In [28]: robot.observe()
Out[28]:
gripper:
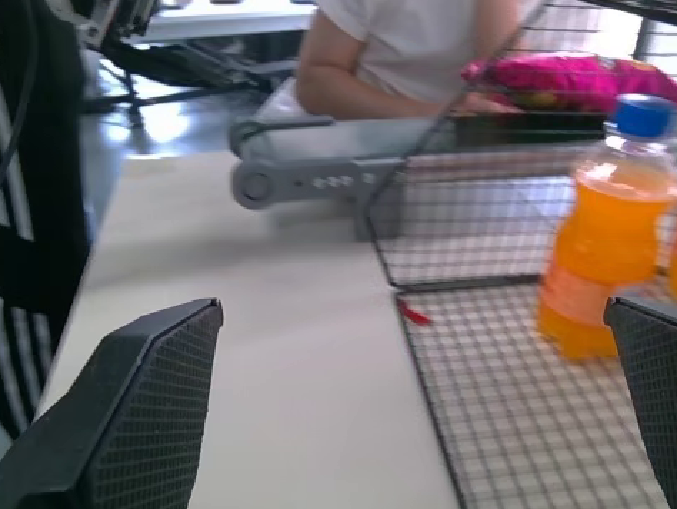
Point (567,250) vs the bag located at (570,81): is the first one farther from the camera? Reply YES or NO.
NO
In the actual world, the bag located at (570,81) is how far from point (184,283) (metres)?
0.423
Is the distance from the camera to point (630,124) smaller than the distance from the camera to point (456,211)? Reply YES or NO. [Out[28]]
YES
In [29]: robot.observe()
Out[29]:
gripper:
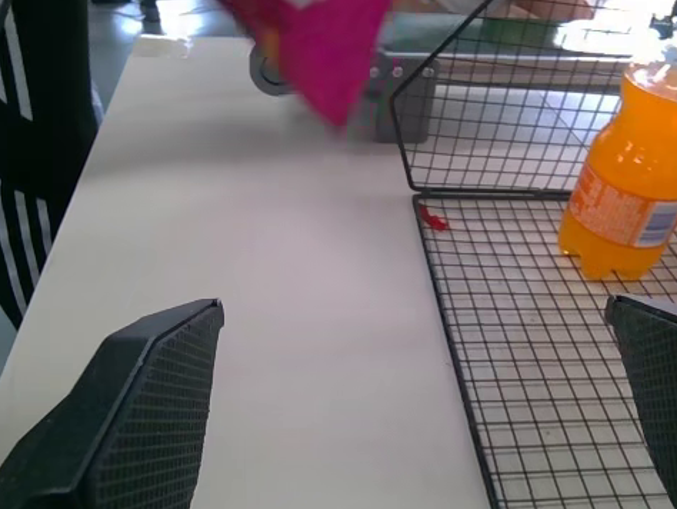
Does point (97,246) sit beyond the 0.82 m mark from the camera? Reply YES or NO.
NO
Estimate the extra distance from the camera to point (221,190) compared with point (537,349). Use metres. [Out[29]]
0.102
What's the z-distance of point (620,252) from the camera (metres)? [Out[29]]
0.323
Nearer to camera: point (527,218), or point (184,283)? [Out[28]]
point (184,283)
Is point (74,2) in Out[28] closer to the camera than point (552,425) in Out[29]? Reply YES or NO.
NO
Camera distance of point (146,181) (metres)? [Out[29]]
0.401
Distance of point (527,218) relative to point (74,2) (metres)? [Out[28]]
0.397
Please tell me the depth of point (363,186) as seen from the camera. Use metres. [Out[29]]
0.406
